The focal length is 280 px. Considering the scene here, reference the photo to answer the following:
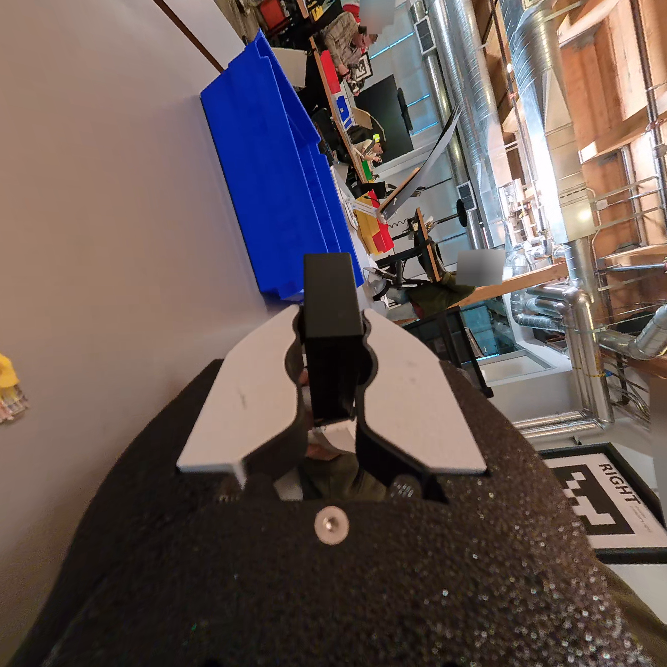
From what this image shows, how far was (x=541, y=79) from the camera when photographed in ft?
9.177

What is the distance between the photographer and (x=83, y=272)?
16.7cm

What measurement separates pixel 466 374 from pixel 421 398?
1.226m

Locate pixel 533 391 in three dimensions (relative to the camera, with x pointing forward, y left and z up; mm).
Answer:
(3822, -2736, -795)

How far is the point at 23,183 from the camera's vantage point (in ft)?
0.495

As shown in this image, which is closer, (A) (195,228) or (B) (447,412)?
(B) (447,412)

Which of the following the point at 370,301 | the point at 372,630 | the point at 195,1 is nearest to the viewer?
the point at 372,630

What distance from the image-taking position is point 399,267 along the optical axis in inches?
48.72

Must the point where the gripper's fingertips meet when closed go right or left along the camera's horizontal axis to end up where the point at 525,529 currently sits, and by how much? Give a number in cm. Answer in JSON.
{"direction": "right", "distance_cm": 3.6}

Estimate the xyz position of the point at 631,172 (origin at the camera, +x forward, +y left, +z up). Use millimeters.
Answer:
(3066, -3263, 1768)

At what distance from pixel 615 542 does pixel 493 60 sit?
269.49 inches

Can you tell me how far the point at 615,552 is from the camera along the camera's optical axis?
502 millimetres

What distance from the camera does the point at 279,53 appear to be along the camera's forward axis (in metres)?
2.670

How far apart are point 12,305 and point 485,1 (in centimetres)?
699.8

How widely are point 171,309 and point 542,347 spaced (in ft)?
18.830

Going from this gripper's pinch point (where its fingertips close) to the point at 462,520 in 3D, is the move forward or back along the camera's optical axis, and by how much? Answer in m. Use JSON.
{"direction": "back", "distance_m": 0.094}

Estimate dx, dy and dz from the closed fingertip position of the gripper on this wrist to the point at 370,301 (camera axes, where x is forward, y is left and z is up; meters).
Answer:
(1.002, -0.150, 0.121)

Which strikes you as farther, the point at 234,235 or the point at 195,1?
the point at 195,1

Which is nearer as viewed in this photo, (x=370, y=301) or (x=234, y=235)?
(x=234, y=235)

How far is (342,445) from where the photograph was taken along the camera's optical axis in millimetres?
169

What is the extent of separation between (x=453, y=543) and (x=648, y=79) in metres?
3.518

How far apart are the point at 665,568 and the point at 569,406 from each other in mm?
1991

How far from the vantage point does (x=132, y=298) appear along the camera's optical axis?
191mm

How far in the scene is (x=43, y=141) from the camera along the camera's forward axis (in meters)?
0.167

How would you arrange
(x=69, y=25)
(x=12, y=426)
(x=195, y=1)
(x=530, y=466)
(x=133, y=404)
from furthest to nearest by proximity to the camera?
(x=195, y=1)
(x=69, y=25)
(x=133, y=404)
(x=12, y=426)
(x=530, y=466)

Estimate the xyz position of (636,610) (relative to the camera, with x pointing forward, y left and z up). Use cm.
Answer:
(31.3, -33.9, -31.0)

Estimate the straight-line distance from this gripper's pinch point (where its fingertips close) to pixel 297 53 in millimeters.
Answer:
3699
